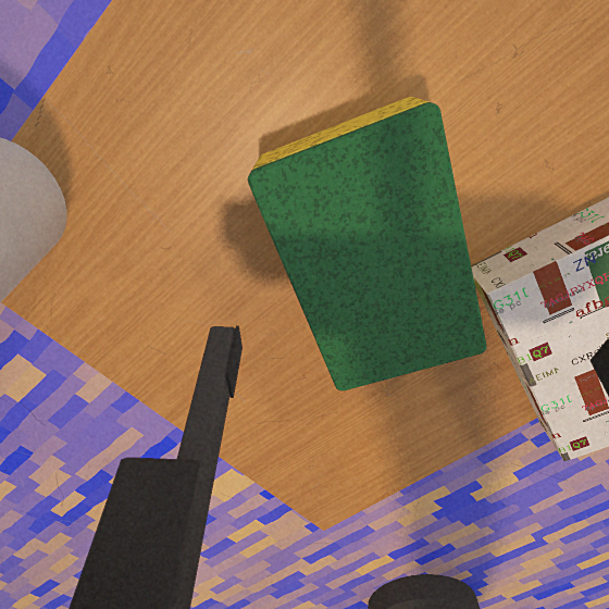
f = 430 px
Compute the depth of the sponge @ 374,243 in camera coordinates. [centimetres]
16.2
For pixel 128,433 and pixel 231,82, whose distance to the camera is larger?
pixel 128,433
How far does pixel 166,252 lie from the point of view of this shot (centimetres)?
20.5
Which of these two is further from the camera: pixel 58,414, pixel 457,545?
pixel 457,545
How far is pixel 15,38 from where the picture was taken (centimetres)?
16.3
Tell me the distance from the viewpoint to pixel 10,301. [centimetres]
21.9
